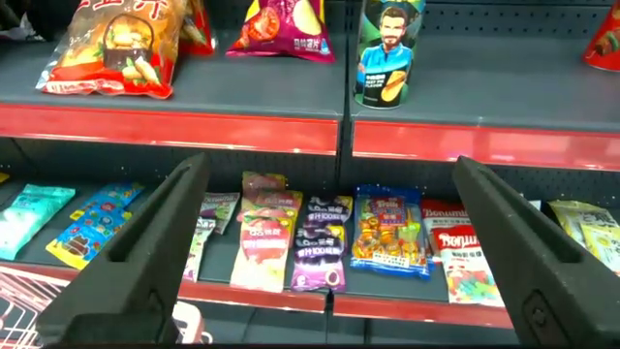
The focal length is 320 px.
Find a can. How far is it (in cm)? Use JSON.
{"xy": [390, 20], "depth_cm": 31.0}
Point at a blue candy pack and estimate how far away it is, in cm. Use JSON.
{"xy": [40, 202], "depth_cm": 78.0}
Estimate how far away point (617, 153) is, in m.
0.334
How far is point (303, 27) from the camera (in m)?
0.455
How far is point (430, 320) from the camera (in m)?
0.646
